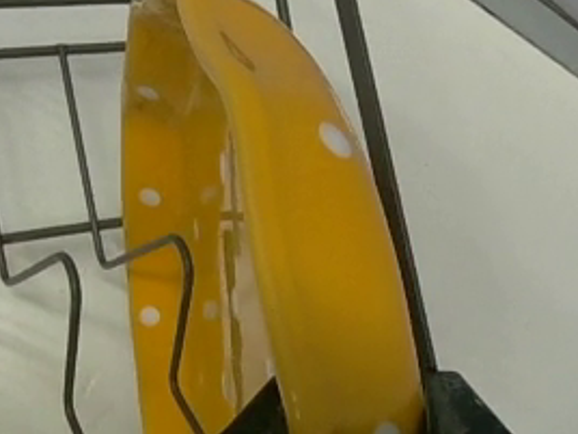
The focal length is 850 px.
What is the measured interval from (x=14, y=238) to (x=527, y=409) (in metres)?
0.216

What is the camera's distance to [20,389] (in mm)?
292

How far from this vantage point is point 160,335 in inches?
10.26

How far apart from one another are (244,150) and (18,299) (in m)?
0.198

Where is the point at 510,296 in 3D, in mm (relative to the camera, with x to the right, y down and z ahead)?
(96, 35, 360)

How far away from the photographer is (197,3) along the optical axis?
0.472 feet

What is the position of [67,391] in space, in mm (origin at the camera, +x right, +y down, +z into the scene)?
(-75, 60, 295)

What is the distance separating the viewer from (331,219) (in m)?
0.117

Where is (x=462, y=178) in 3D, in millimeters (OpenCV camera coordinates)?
(75, -16, 362)

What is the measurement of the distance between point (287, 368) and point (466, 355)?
25.3 cm

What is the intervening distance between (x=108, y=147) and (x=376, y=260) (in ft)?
0.703

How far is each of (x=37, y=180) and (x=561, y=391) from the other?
23.1cm

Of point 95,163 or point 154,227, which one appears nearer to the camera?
point 154,227

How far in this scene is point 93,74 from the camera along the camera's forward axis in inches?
12.57

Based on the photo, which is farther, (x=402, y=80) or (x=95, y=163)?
(x=402, y=80)

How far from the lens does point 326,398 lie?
0.107 metres

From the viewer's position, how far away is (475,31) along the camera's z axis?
0.375m

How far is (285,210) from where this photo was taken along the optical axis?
116mm

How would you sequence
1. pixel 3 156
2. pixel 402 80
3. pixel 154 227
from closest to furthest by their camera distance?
pixel 154 227, pixel 3 156, pixel 402 80

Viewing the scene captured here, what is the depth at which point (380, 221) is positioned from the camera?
0.401 feet

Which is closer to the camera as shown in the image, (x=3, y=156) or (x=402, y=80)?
(x=3, y=156)

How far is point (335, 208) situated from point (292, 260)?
0.036 ft

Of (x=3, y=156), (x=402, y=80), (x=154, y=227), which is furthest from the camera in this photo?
(x=402, y=80)
